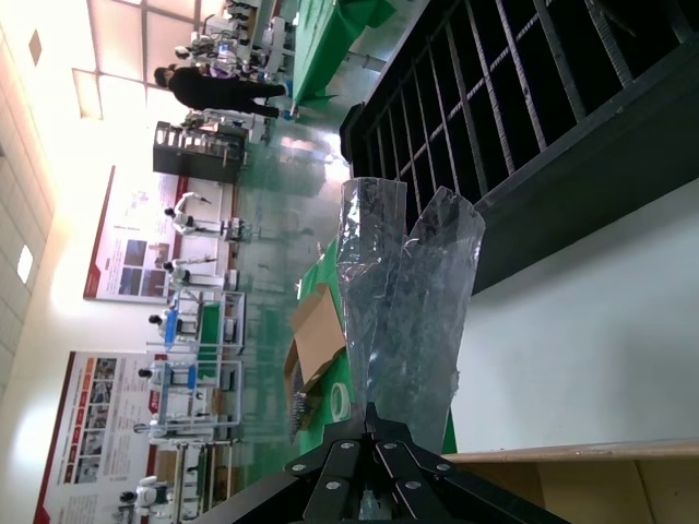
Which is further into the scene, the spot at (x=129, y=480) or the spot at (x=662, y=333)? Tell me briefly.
Looks like the spot at (x=129, y=480).
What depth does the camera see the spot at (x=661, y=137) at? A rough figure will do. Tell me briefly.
It's 32 centimetres away.
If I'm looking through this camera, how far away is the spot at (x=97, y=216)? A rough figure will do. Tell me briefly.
I'd estimate 755 centimetres.
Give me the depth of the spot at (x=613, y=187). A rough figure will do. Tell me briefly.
It's about 38 centimetres away.
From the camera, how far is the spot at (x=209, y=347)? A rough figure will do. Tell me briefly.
Around 647 centimetres.
